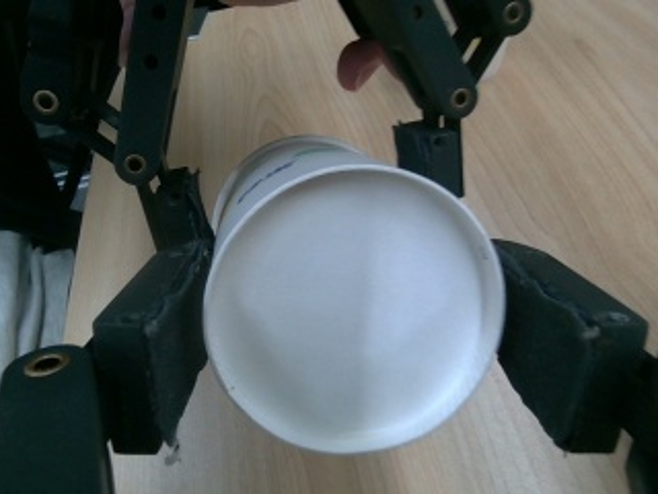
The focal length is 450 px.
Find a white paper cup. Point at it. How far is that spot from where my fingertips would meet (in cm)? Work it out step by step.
Where the fingertips would meet: at (344, 272), depth ≈ 11.2 cm
White paper cup: at (354, 295), depth ≈ 8.0 cm
Ahead = object depth - fingertip depth = 8.0 - 11.2 = -3.2 cm
Right of the fingertips ≈ -0.1 cm
Down from the fingertips ≈ 0.2 cm
Total distance = sqrt(ahead^2 + right^2 + down^2) = sqrt((-3.2)^2 + (-0.1)^2 + 0.2^2) = 3.2 cm
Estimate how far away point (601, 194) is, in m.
0.235
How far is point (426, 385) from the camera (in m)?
0.084
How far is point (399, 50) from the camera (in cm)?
10.8
